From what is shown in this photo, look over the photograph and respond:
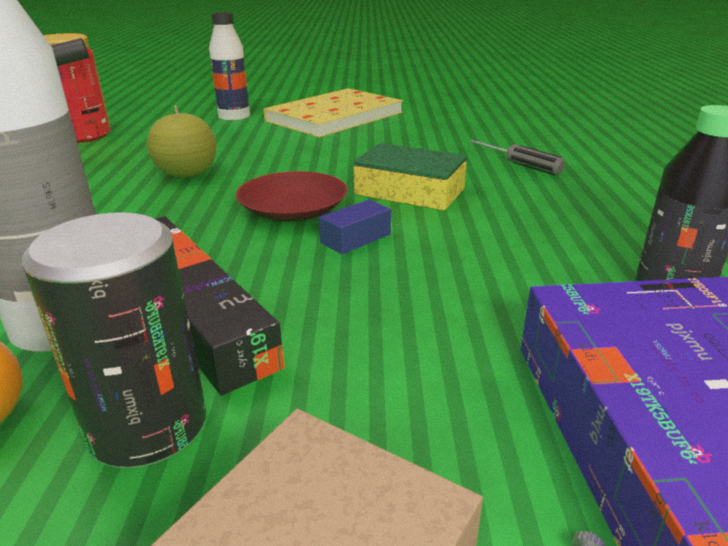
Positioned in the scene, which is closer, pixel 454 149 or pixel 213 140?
pixel 213 140

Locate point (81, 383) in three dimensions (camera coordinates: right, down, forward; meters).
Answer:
(-0.135, 0.053, 0.282)

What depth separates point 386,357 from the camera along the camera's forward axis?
393 millimetres

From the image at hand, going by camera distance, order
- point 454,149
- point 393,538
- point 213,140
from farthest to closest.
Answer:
point 454,149, point 213,140, point 393,538

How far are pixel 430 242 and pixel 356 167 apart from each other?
13.6cm

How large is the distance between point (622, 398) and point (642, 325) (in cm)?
7.0

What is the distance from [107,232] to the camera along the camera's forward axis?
0.930ft

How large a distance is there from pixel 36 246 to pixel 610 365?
0.937ft

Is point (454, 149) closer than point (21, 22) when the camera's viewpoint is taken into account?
No

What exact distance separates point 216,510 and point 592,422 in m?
0.18

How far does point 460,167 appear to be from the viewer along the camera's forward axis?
619 millimetres

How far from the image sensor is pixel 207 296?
0.39 meters

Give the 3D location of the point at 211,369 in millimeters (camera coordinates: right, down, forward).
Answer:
(-93, 59, 359)

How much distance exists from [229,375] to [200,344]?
2.7cm

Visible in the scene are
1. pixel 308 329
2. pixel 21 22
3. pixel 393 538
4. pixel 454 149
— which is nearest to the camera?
pixel 393 538

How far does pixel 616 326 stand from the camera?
0.33 meters

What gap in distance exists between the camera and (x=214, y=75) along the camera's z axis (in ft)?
2.88

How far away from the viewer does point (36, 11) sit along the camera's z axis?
2172 mm

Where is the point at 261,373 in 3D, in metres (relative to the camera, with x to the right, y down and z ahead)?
(-0.065, 0.064, 0.373)

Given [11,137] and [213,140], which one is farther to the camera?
[213,140]

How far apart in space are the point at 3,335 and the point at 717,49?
1.60 meters

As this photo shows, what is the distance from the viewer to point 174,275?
0.29m

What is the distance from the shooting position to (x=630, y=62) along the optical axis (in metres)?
1.28
